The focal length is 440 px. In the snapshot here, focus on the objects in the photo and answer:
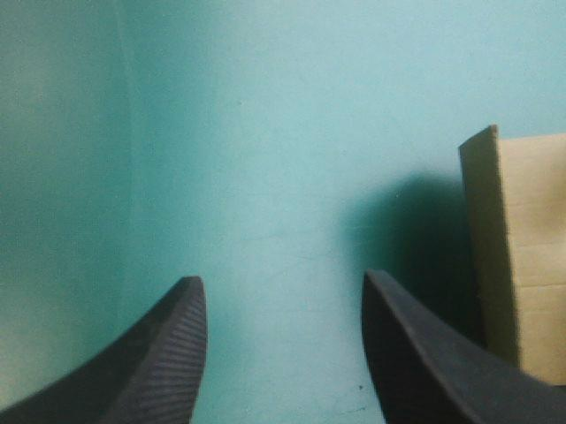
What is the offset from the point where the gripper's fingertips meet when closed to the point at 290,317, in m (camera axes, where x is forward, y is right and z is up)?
(0.186, 0.006, -0.058)

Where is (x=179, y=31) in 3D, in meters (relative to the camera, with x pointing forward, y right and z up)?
(0.348, -0.079, 0.126)

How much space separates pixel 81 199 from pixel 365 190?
208mm

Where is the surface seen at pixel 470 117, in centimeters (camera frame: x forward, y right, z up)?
(38.9, 16.8, 6.4)

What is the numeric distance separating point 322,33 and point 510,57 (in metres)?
0.187

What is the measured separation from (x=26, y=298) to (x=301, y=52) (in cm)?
27.0

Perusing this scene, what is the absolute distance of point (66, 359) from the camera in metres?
0.270

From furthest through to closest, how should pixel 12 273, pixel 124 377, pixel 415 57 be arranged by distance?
pixel 415 57, pixel 12 273, pixel 124 377

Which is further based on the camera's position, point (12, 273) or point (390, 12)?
point (390, 12)

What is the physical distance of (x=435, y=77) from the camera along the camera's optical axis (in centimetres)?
39.3

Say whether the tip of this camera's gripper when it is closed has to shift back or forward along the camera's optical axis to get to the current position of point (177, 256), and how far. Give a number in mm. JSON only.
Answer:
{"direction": "forward", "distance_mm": 180}

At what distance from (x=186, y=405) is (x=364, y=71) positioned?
0.330 metres

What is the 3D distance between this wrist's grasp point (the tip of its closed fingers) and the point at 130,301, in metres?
0.198

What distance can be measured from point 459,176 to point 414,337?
1.035 ft

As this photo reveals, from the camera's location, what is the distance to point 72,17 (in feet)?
1.085

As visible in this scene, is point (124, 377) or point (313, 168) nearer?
point (124, 377)

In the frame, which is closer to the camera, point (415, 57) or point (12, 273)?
point (12, 273)

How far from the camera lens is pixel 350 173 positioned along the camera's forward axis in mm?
348

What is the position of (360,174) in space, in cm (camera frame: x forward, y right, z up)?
(34.9, 6.5, 1.3)

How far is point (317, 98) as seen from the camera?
36.0cm

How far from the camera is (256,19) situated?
367mm

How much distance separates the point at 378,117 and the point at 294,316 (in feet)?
0.584

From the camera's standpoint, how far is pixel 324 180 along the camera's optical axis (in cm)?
34.1

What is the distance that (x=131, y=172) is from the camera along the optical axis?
0.309 meters

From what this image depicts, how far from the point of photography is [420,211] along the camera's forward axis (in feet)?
1.155

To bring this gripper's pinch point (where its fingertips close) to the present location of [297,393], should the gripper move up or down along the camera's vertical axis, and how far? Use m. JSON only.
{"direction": "down", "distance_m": 0.104}

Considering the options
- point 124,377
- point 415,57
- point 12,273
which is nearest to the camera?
point 124,377
